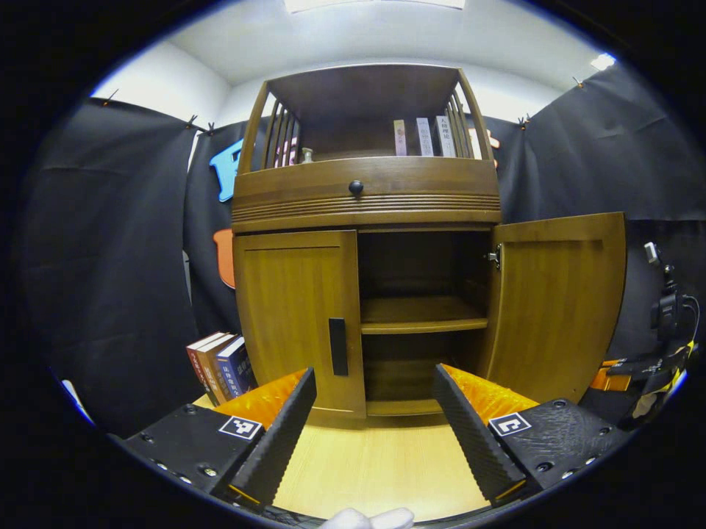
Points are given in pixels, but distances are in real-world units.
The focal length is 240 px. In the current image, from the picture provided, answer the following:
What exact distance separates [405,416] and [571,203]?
1.08 m

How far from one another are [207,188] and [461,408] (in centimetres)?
124.0

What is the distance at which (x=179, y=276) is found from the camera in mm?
830

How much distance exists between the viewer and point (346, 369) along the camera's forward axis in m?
0.42

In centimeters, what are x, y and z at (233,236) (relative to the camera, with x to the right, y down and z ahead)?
(-25.5, -6.6, 45.3)

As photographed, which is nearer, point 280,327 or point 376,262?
point 280,327

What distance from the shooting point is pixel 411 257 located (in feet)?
2.46

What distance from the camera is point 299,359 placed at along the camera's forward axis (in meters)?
0.46

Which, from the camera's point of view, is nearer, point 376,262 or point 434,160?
point 434,160

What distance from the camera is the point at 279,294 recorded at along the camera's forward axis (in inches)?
17.76

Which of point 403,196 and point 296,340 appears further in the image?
point 296,340

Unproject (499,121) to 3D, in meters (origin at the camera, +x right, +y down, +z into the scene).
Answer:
(0.744, -0.877, 0.841)

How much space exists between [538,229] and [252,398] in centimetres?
36.6

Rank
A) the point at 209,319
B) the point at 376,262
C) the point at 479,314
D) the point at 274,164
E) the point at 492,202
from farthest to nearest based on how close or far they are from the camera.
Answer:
the point at 209,319 > the point at 376,262 > the point at 274,164 > the point at 479,314 > the point at 492,202

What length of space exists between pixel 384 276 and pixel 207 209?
0.88m

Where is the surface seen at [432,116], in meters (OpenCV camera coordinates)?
(0.264, -0.607, 0.651)

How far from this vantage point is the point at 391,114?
0.67 metres

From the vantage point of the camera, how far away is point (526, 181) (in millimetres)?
855

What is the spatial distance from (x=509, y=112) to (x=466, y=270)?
118.6 centimetres

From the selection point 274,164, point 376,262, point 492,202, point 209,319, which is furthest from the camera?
point 209,319

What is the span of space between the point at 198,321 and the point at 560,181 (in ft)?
5.95

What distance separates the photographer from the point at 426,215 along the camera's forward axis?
1.300 ft

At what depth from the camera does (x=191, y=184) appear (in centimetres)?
89.1
